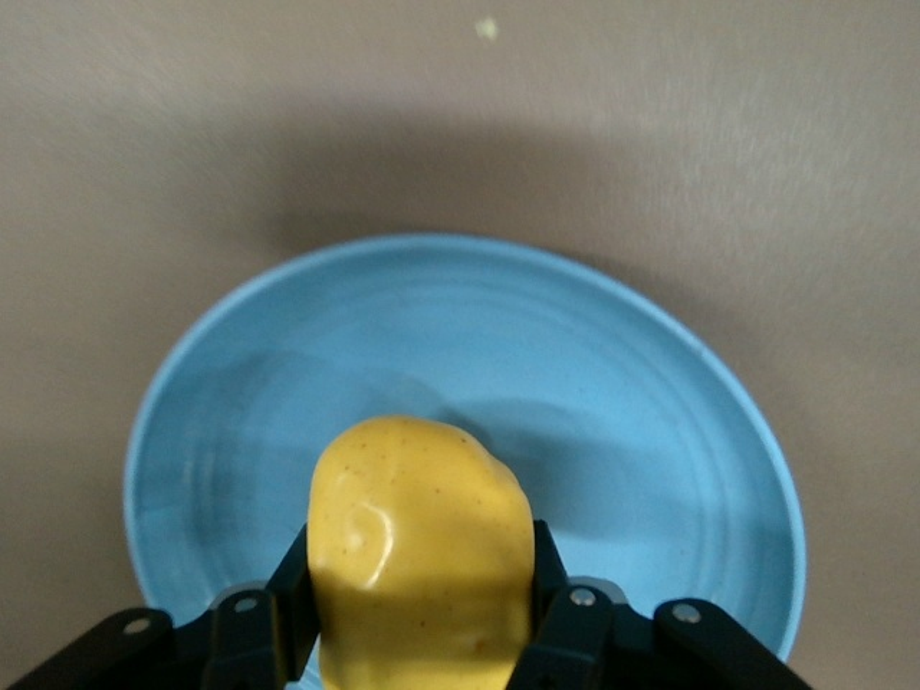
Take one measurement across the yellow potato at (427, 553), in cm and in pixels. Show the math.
Real size: about 5.4 cm
Edge pixels: (308, 553), (532, 553)
Apparent size = 532 - 308 = 224 px
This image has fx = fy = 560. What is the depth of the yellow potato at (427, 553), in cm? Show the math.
Distance = focal length * real size / apparent size = 560 * 5.4 / 224 = 13.5 cm
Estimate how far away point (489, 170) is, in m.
0.15
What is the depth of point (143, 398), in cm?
19.3
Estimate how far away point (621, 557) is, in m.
0.18
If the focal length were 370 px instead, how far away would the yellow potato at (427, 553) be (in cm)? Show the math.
Distance = focal length * real size / apparent size = 370 * 5.4 / 224 = 8.9 cm
